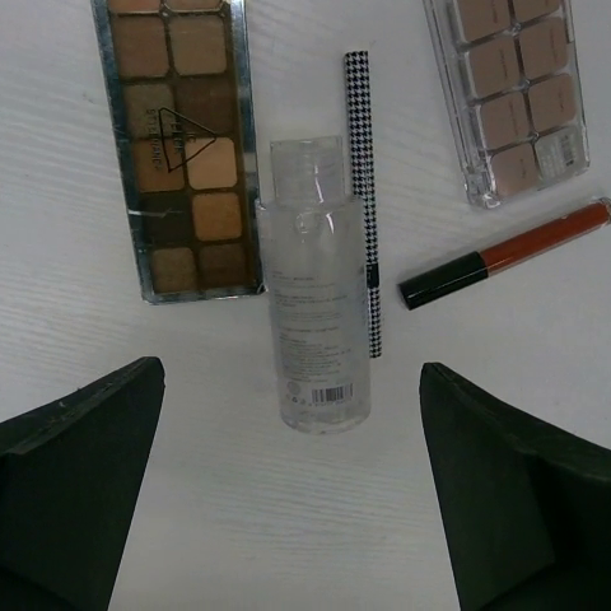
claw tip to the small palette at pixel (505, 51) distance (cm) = 15.0
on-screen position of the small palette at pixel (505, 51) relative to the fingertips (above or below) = above
